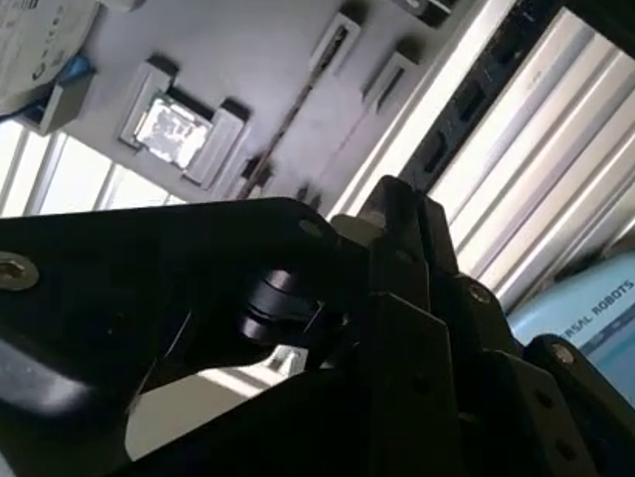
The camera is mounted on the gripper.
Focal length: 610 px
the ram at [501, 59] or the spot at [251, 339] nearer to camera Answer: The spot at [251, 339]
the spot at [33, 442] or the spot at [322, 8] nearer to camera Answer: The spot at [33, 442]
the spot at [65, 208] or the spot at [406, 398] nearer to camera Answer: The spot at [406, 398]
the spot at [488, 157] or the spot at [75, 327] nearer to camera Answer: The spot at [75, 327]
